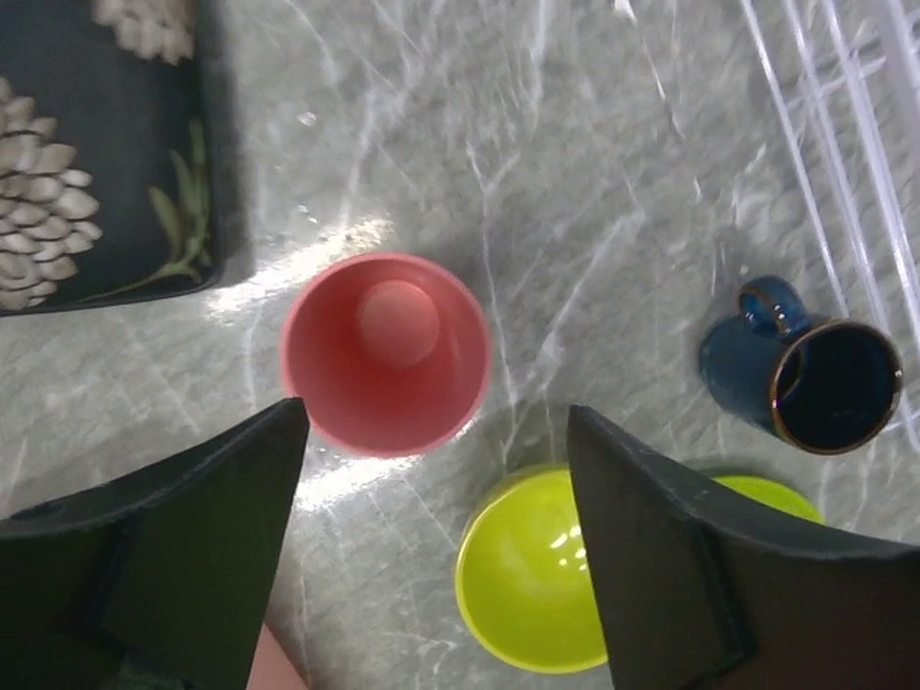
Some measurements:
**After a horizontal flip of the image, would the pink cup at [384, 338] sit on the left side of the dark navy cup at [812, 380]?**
no

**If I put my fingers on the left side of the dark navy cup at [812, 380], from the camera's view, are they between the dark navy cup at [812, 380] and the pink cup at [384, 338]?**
yes

